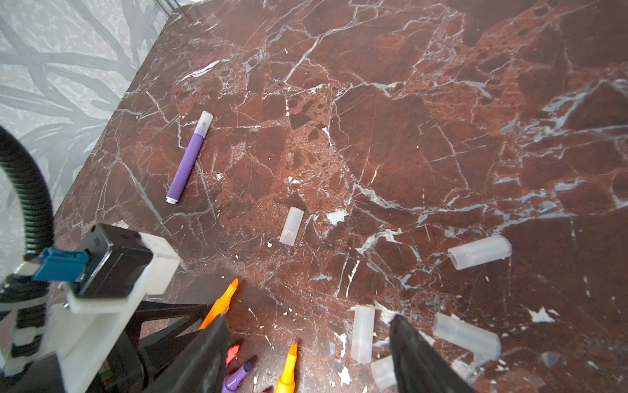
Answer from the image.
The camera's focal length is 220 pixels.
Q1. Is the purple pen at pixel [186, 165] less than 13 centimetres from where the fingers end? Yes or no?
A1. no

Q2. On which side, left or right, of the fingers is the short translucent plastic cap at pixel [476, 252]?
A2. right

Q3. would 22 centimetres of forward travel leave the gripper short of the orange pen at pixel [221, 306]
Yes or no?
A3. no

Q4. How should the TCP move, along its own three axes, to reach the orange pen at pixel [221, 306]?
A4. 8.9 centimetres to the left; 10.6 centimetres down; 9.3 centimetres forward

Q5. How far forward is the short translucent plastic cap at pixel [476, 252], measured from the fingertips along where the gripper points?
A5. 6.6 centimetres

